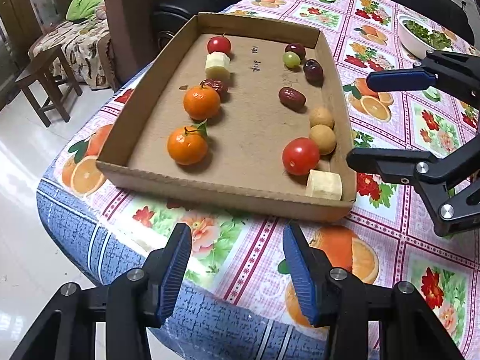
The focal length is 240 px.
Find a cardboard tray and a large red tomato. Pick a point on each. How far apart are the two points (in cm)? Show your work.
Cardboard tray: pixel (243, 174), depth ~ 20.6 cm
Large red tomato: pixel (300, 155), depth ~ 18.6 cm
Difference in the image plane ~ 4.9 cm
Depth difference = 20.6 - 18.6 = 2.0 cm
Distance = sqrt(difference in the image plane**2 + depth difference**2) = sqrt(4.9**2 + 2.0**2) = 5.3 cm
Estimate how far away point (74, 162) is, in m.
0.21
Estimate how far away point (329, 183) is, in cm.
17.4
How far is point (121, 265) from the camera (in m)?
0.16
